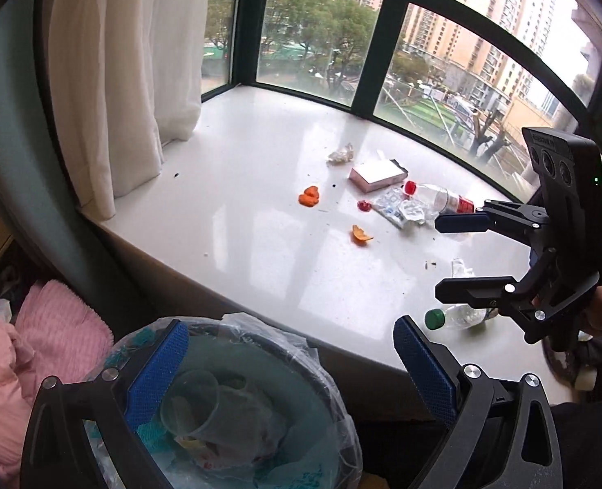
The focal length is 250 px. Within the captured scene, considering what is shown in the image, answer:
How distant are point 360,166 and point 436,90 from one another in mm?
488

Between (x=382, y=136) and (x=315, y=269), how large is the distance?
59.5 centimetres

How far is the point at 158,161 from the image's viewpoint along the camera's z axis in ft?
1.406

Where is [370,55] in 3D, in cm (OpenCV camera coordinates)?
(23.6, -62.2, 63.1)

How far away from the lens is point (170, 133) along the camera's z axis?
515mm

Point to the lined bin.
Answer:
[252,434]

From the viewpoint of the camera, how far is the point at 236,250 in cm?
38.3

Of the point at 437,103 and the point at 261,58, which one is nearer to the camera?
the point at 437,103

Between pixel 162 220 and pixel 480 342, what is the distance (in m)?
0.619

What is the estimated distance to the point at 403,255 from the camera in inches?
17.43

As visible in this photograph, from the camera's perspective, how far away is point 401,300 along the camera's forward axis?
15.01 inches

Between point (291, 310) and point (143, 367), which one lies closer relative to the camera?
point (143, 367)

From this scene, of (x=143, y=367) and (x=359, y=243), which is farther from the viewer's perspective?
(x=359, y=243)

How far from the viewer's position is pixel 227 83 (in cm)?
80.2

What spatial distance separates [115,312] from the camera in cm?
51.8

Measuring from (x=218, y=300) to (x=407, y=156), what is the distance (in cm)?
68.0

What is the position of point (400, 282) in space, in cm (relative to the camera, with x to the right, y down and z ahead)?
(17.0, 6.4, 40.4)

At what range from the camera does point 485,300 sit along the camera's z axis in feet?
0.391
